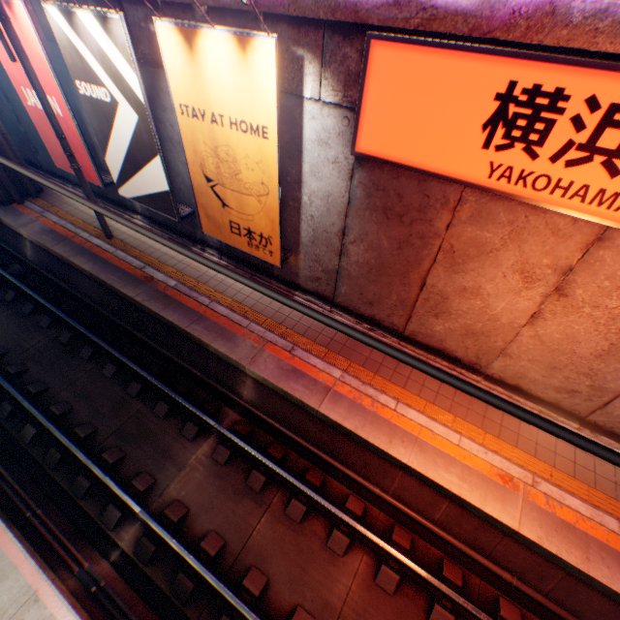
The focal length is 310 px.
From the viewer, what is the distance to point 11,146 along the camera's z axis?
11023 millimetres

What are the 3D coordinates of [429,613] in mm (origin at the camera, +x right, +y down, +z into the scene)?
(2083, 5289, 5398)

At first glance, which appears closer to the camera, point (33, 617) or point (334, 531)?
point (33, 617)

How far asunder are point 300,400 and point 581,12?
7.00 metres

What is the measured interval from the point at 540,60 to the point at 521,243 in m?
2.49

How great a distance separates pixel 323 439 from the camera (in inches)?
278

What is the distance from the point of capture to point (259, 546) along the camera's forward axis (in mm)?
5969

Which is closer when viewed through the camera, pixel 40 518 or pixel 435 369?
pixel 435 369

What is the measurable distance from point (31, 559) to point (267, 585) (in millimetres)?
3785

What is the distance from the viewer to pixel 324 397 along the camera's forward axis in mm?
6852

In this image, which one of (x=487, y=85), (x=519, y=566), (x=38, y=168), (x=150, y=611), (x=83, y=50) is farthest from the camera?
(x=38, y=168)

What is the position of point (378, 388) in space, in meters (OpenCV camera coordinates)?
(1.55, 1.80, 7.05)

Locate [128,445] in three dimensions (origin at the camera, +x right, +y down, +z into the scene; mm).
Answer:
(-4177, 3108, 7129)

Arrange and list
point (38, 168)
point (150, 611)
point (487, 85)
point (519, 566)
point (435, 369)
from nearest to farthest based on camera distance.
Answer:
1. point (435, 369)
2. point (487, 85)
3. point (150, 611)
4. point (519, 566)
5. point (38, 168)

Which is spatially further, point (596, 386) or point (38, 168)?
point (38, 168)

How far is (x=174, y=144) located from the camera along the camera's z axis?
8.11m

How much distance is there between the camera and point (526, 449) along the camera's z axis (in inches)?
247

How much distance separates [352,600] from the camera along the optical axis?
5516 millimetres

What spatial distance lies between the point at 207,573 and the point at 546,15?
9196 millimetres

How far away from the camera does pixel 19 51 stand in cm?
689

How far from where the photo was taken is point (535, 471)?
5.97 meters

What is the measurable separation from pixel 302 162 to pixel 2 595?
857cm

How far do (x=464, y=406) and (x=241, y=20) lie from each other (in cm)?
860
